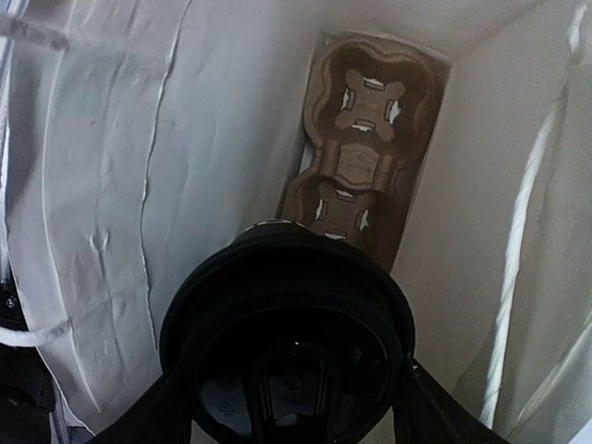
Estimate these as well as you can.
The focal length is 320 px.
1. Camera-to-spot at pixel (131, 61) range (mm)?
206
2. Camera-to-spot at pixel (365, 56) range (mm)?
285
3. Camera-to-spot at pixel (333, 157) range (mm)?
316
4. Camera-to-spot at pixel (215, 415) range (mm)?
87
